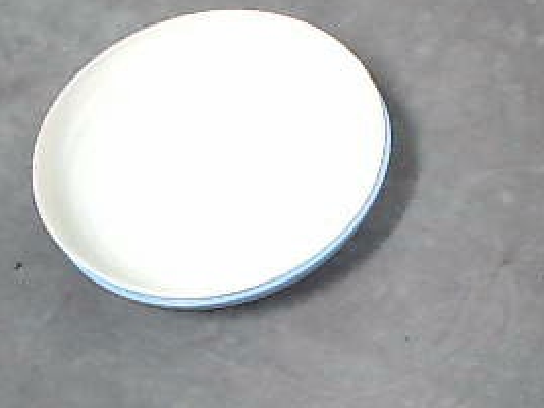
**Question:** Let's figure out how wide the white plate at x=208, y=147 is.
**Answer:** Side to side, the width of the white plate at x=208, y=147 is about 19.9 cm.

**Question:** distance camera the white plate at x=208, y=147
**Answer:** The z-distance from the camera to the white plate at x=208, y=147 is 54.2 cm.

